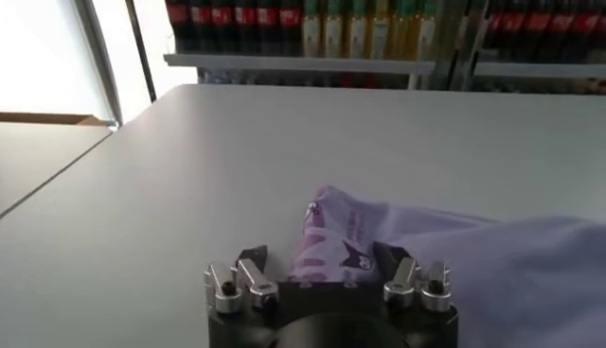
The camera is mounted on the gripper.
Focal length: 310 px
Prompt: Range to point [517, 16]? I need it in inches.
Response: Around 36.6 in.

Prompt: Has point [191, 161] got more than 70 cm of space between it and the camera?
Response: Nope

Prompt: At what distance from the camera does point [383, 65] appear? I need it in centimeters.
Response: That's 100.1 cm.

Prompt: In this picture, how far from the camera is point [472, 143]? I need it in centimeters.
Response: 39.4 cm or so.

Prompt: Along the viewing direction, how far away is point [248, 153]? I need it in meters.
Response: I'd estimate 0.365 m.

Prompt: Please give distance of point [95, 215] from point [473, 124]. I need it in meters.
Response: Looks like 0.466 m.

